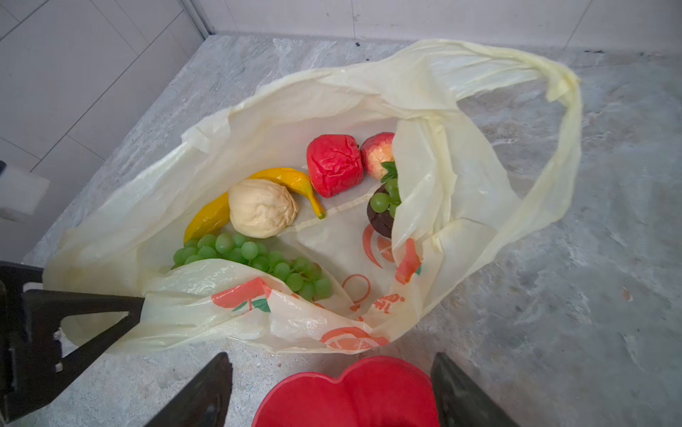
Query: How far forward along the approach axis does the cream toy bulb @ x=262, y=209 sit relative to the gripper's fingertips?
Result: approximately 7.5 in
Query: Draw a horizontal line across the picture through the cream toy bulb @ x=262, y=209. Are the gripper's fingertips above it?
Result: no
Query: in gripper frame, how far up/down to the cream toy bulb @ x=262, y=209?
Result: 0.8 in down
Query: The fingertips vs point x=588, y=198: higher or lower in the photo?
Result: lower
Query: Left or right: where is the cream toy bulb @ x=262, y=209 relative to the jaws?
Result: left
